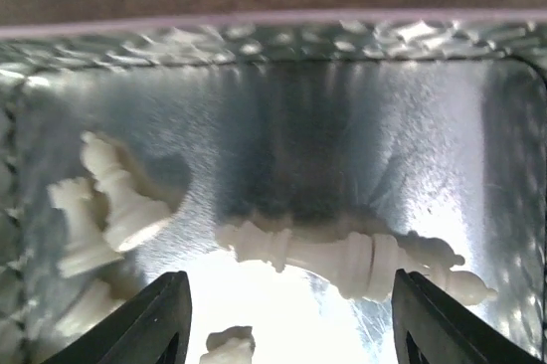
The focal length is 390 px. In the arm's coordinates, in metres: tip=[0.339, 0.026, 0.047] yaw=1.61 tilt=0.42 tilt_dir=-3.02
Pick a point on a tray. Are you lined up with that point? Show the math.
Tray: at (267, 41)
Spot straight below the gripper: (293, 265)
Gap right in the picture ≈ -0.006 m
Gap up in the picture ≈ 0.062 m
Picture right, in the arm's axes = (cos(yaw), sin(yaw)) = (cos(1.61), sin(1.61)) = (-0.039, 0.999)
Picture up, in the arm's axes = (-sin(yaw), cos(yaw)) = (-0.999, -0.039)
Move = gap right × picture right + gap up × picture up = -0.006 × (-0.039, 0.999) + 0.062 × (-0.999, -0.039) = (-0.062, -0.008) m
Goal = tip + move = (0.339, 0.026) + (-0.062, -0.008) = (0.277, 0.018) m
Distance to move = √((-0.062)² + (-0.008)²) = 0.063 m
Lined up (within 0.02 m)? 0.063 ≥ 0.02, so no
